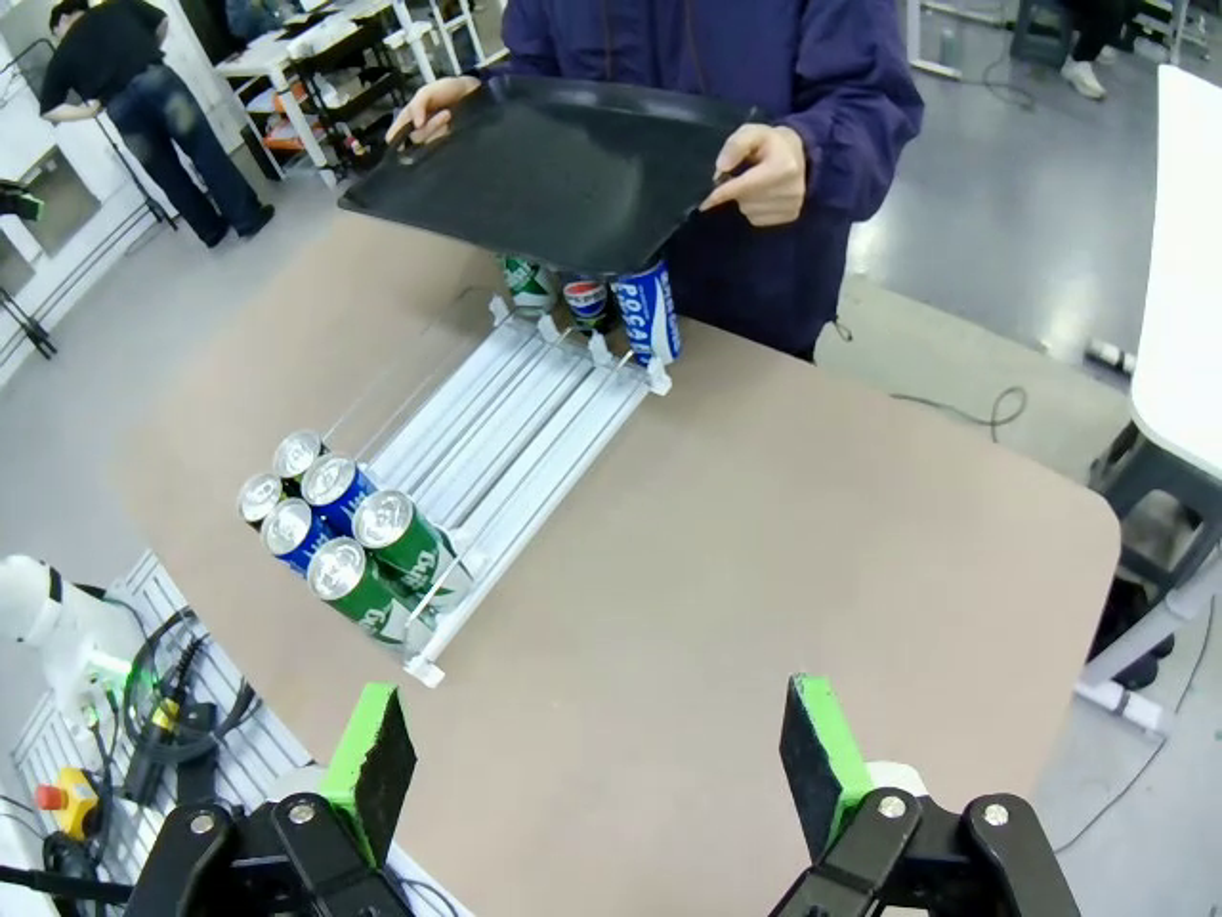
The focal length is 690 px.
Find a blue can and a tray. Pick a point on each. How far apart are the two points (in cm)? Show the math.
Blue can: at (646, 304), depth ≈ 64.6 cm
Tray: at (575, 176), depth ≈ 61.7 cm
Gap in the image plane ≈ 13.9 cm
Depth gap = 64.6 − 61.7 = 2.9 cm
Total distance = √(gap in the image plane² + depth gap²) = √(13.9² + 2.9²) = 14.2 cm
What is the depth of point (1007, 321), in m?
1.755
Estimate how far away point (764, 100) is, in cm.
62.5
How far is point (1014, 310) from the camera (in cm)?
177.2
